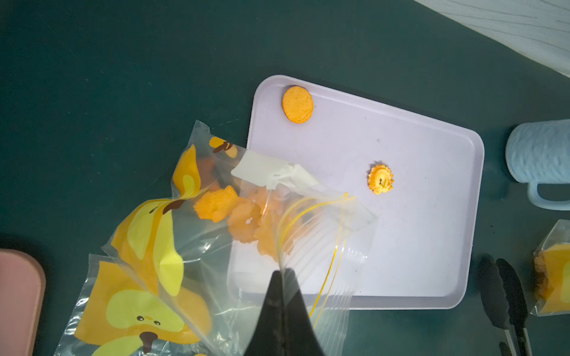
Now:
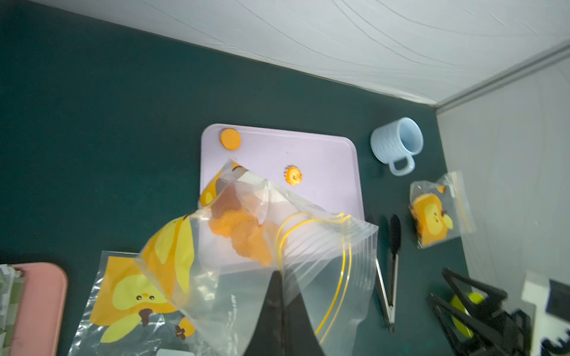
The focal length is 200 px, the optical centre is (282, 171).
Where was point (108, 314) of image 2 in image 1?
[100, 331]
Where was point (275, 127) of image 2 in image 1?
[367, 96]
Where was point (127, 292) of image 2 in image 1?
[125, 308]
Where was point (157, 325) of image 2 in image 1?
[162, 351]
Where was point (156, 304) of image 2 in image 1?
[163, 330]
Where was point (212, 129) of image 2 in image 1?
[272, 83]
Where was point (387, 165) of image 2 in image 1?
[525, 185]
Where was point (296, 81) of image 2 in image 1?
[416, 21]
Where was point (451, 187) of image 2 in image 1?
out of view
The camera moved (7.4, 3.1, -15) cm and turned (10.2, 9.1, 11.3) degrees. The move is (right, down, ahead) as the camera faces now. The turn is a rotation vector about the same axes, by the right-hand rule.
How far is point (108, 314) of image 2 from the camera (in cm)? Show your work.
Same point in image 1: (100, 331)
Lens distortion: small, but non-square pixels can throw off triangulation
Depth ≈ 29.7 cm
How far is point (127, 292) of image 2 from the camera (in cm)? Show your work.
Same point in image 1: (125, 308)
Lens distortion: small, but non-square pixels can throw off triangulation
Depth ≈ 30.7 cm
